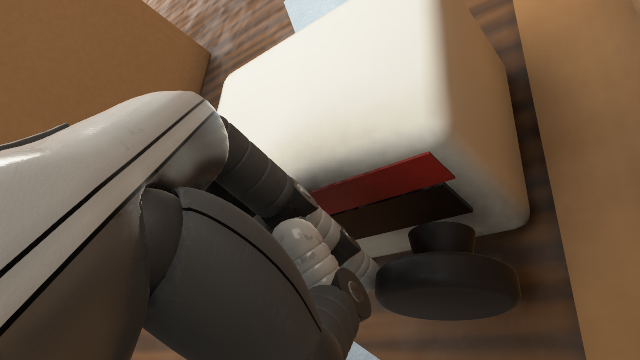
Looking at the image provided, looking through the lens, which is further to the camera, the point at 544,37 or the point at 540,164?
the point at 544,37

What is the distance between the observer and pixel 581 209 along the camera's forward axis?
18.7 centimetres

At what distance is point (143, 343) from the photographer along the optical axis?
36.7 centimetres

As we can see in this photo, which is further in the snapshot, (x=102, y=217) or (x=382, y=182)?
(x=382, y=182)

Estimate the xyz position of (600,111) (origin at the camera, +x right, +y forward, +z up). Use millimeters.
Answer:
(123, 200, 30)

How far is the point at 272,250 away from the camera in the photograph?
0.09 m

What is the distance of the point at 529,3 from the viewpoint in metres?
0.25

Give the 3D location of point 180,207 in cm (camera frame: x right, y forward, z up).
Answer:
(-2.7, 8.7, -0.5)

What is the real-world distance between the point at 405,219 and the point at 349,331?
0.09 meters

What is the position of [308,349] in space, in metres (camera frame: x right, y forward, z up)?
(-0.002, 0.095, -0.036)

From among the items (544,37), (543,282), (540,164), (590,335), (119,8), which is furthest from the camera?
(119,8)

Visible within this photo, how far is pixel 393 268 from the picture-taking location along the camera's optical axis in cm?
15.8

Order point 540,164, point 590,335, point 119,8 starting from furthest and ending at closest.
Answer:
point 119,8, point 540,164, point 590,335

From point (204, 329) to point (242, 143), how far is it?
6.9 centimetres

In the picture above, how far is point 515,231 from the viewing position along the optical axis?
0.21 m

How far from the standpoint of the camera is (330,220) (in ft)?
0.53

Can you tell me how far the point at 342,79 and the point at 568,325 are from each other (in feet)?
0.44

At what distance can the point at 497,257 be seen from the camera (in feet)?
0.69

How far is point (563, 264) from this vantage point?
189mm

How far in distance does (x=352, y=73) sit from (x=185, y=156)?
4.11 inches

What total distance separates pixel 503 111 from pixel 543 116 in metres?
0.02

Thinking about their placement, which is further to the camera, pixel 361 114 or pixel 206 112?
pixel 361 114

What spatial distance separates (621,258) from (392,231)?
0.09m
